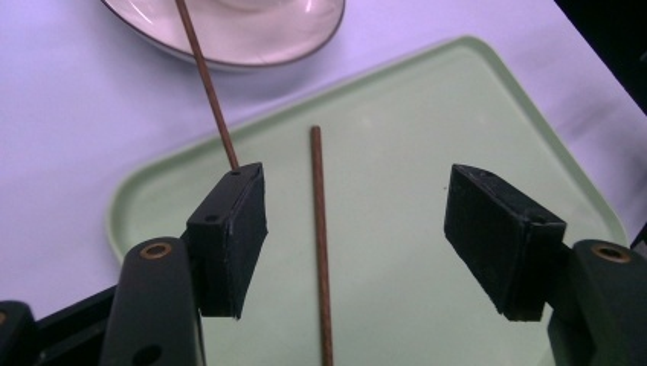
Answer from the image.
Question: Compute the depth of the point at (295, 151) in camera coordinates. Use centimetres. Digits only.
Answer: 23.0

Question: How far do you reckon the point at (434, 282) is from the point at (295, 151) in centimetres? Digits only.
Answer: 13.5

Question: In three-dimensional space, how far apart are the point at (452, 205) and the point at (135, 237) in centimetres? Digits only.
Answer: 16.2

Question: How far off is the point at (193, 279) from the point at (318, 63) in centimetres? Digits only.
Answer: 23.7

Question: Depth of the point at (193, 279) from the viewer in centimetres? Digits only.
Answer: 6.4

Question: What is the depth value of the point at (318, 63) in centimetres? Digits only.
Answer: 26.9

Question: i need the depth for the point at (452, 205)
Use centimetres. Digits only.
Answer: 10.5

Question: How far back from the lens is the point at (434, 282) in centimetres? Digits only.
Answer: 23.5

